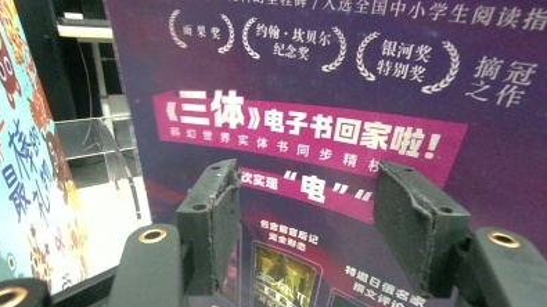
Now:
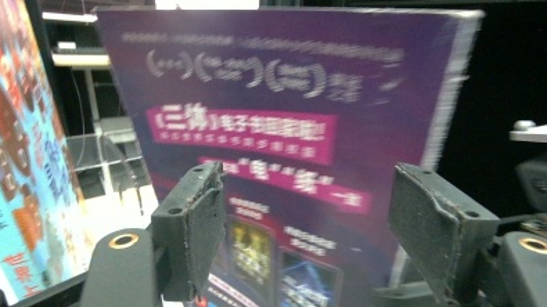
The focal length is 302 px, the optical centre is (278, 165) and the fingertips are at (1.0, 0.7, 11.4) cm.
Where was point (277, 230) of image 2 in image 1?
[329, 267]
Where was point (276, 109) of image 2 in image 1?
[358, 108]
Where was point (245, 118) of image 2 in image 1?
[305, 116]
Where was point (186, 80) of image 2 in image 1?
[221, 57]
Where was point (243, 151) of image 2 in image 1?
[292, 162]
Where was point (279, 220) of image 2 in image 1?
[334, 256]
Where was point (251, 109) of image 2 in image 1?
[317, 105]
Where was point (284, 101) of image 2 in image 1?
[376, 97]
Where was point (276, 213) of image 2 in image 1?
[331, 247]
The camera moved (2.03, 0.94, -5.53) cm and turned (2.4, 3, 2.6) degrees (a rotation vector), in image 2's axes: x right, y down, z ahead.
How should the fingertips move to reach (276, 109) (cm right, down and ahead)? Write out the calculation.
Match in image 1: (358, 108)
Lens distortion: small
Without the rotation = (358, 108) rotated by (-2.4, -3, -2.6) degrees = (338, 118)
Parallax in x = 338 - 276 = 62 px
Pixels from centre = 338 - 278 = 60 px
Depth = (focal length * move right - pixels from centre * move ahead) / parallax = (302 * 2.03 - 60 * (-5.53)) / 62 = (613.06 - (-331.8)) / 62 = 944.86 / 62 = 15.2 cm
Right of the camera = (x - centre x) * depth / focal length = (276 - 278) * 15.2 / 302 = -0.1 cm
Down from the camera = (y - centre y) * depth / focal length = (109 - 165) * 15.2 / 302 = -2.8 cm
Offset = (right, down, depth) - fingertips = (-0.1, -2.8, 15.2) - (1.0, 0.7, 11.4) = (-1.1, -3.5, 3.8) cm
Is that point where the fingertips would close? no
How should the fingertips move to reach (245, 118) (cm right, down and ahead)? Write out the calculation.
Match in image 1: (305, 116)
Lens distortion: small
Without the rotation = (305, 116) rotated by (-2.4, -3, -2.6) degrees = (287, 128)
Parallax in x = 287 - 245 = 42 px
Pixels from centre = 287 - 278 = 9 px
Depth = (focal length * move right - pixels from centre * move ahead) / parallax = (302 * 2.03 - 9 * (-5.53)) / 42 = (613.06 - (-49.77)) / 42 = 662.83 / 42 = 15.8 cm
Right of the camera = (x - centre x) * depth / focal length = (245 - 278) * 15.8 / 302 = -1.7 cm
Down from the camera = (y - centre y) * depth / focal length = (118 - 165) * 15.8 / 302 = -2.5 cm
Offset = (right, down, depth) - fingertips = (-1.7, -2.5, 15.8) - (1.0, 0.7, 11.4) = (-2.7, -3.2, 4.4) cm
Is that point where the fingertips would close? no
